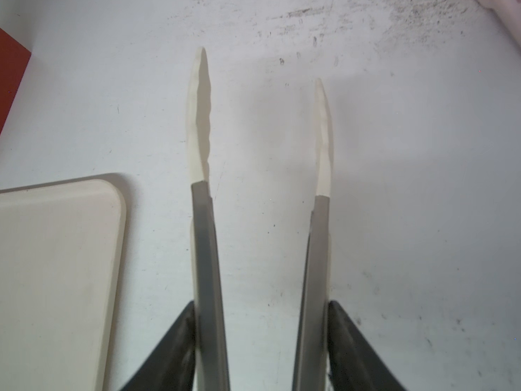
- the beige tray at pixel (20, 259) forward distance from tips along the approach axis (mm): 104
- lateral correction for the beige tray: left
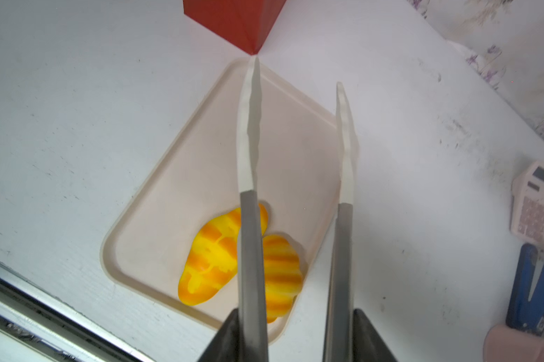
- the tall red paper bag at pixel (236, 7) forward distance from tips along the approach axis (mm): 293
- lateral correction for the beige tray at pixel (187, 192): left
